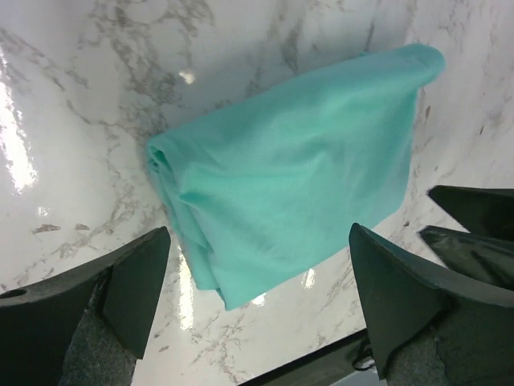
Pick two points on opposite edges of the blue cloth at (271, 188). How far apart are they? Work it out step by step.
True span ≈ 22.0 cm
Endpoints: (174, 230), (411, 130)
Span in pixels = √((411 − 174)² + (230 − 130)²) = 257 px
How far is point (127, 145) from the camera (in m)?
0.202
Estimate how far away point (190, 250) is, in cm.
24.9
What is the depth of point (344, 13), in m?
0.228
